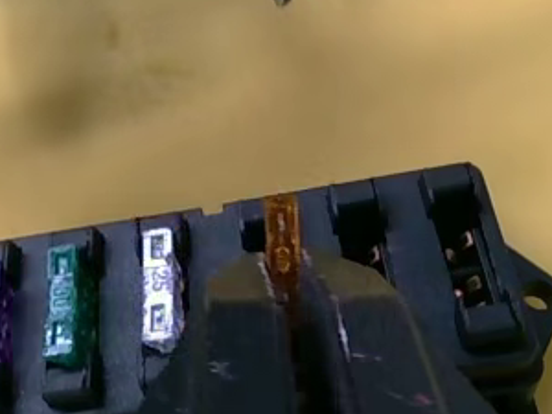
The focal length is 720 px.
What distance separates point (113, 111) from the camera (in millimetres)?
174

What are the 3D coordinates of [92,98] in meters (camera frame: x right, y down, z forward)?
(-0.046, -0.027, 0.177)

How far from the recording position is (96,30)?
19.0cm

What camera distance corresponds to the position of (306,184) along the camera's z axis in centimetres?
15.4

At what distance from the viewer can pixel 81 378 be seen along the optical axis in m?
0.106

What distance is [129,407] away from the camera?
106mm

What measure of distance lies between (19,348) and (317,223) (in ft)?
0.175

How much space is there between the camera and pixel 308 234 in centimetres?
12.2

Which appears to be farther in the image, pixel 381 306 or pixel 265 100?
pixel 265 100

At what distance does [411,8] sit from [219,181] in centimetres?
6.3

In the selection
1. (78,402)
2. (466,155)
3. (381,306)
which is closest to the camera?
(381,306)

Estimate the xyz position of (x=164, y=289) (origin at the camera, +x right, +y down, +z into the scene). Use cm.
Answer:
(-1.8, 1.3, 11.4)

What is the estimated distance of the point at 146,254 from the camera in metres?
0.119

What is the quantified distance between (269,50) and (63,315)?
0.092 metres

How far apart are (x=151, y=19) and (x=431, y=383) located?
0.145 metres

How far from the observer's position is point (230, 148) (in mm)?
163

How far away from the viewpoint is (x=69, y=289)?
0.369ft

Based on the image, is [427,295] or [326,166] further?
[326,166]

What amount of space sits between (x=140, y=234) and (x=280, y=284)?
35 mm

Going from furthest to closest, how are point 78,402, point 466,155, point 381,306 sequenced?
point 466,155
point 78,402
point 381,306

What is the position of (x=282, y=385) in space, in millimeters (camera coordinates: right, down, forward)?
(1, 16, 66)

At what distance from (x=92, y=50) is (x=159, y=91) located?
0.026 metres

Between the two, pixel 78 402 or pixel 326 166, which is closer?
pixel 78 402
